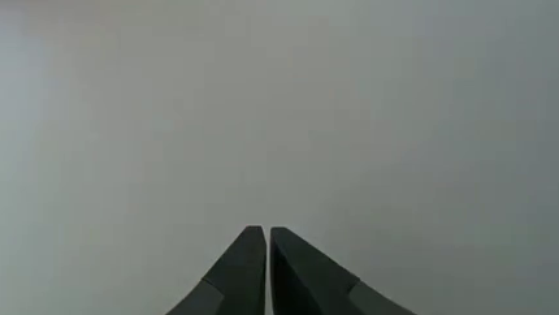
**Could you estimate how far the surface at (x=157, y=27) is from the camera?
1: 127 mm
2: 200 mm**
2

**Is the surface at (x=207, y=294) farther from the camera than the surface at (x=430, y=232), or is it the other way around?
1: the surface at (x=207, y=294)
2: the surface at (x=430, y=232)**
2

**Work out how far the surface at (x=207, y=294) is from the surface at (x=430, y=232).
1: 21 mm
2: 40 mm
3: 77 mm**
3

